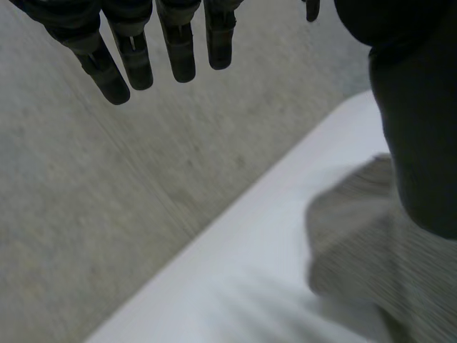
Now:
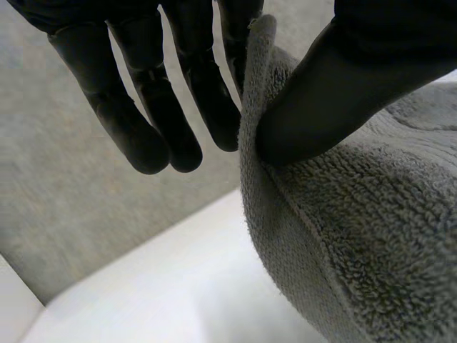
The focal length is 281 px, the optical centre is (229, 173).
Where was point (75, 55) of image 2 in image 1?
moved
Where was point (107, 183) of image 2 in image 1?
[21, 289]
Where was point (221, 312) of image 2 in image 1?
out of view
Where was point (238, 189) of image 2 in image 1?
[174, 258]
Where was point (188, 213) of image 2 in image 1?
[125, 297]
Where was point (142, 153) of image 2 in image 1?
moved
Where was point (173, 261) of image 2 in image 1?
out of view
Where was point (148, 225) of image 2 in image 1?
[80, 324]
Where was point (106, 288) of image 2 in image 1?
out of view
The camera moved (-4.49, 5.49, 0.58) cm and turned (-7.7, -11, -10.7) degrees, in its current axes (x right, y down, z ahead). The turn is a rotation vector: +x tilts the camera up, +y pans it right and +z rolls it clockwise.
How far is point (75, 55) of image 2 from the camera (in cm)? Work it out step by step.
In image 1: it moved, so can't triangulate
Estimated depth ≈ 10.8 cm
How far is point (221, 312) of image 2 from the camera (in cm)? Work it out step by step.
In image 1: out of view, so can't triangulate
Estimated depth ≈ 29.4 cm
